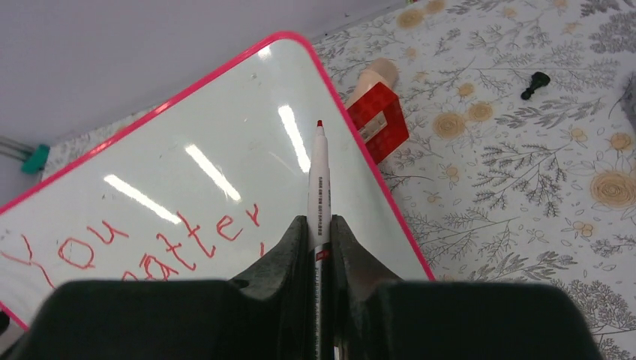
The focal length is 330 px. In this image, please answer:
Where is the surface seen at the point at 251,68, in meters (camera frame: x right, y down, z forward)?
(-0.055, -0.091, 0.256)

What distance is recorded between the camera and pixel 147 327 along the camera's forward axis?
0.031 meters

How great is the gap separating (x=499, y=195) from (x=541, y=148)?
7.3 cm

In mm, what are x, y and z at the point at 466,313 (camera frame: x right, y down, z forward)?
(14, 13, 31)

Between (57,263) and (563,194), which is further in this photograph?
(563,194)

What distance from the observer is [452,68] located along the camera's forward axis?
0.449 metres

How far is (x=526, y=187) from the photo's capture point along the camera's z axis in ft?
1.189

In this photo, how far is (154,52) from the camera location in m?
0.575

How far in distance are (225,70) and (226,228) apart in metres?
0.140

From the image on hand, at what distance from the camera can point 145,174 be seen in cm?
28.9

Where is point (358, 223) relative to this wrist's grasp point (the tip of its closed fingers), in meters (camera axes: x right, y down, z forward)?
(0.034, 0.017, 0.137)

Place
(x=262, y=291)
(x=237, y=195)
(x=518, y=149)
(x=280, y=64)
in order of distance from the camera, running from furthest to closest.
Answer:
(x=518, y=149) > (x=237, y=195) > (x=280, y=64) > (x=262, y=291)

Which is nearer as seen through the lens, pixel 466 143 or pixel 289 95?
pixel 289 95

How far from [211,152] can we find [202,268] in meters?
0.121

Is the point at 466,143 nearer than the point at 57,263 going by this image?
No

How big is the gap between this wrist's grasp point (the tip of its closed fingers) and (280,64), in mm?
156

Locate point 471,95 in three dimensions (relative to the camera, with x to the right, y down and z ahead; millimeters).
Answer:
(198, -116, 425)

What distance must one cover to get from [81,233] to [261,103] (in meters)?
0.222

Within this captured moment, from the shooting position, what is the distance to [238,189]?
29.0 cm

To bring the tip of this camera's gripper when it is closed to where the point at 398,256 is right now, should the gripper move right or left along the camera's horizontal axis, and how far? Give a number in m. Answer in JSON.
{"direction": "right", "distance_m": 0.071}

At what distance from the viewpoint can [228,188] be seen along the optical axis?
0.290 meters

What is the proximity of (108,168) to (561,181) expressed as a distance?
0.458 meters

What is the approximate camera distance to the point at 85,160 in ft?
0.941

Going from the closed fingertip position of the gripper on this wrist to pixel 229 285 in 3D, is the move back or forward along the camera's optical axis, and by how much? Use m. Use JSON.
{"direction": "back", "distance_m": 0.111}

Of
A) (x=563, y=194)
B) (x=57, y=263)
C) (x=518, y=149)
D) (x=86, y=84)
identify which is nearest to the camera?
(x=57, y=263)

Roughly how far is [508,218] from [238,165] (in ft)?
0.968

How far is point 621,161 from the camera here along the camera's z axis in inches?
13.29
